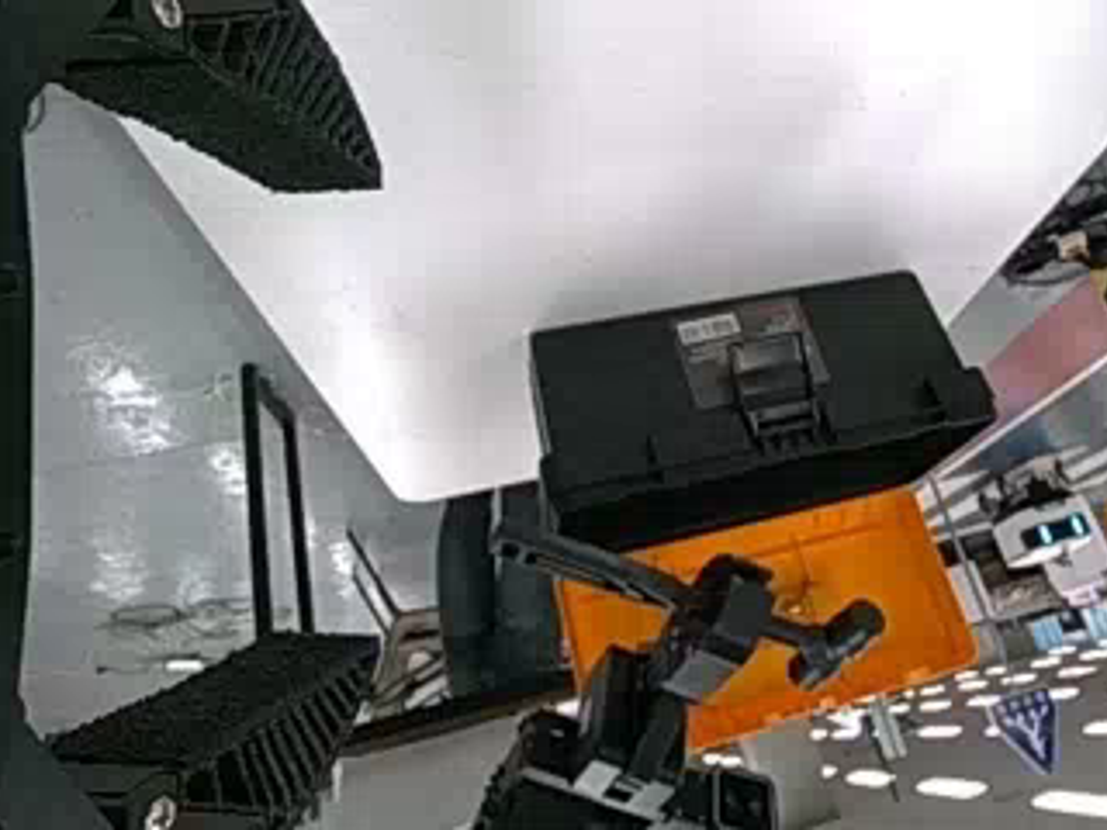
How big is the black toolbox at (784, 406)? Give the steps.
Actual size ≈ 34.0 cm
Edge pixels: (543, 447), (979, 373)
Size in the image = sqrt((979 - 543)^2 + (447 - 373)^2) = 442 px
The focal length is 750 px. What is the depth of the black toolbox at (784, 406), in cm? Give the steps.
Distance from the camera = focal length * actual size / size in the image = 750 * 34.0 / 442 = 57.7 cm
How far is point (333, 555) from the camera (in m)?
3.390
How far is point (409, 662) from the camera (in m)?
3.197
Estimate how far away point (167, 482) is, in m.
2.352
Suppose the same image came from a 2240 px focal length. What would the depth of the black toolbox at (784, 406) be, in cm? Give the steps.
Distance from the camera = focal length * actual size / size in the image = 2240 * 34.0 / 442 = 172.3 cm
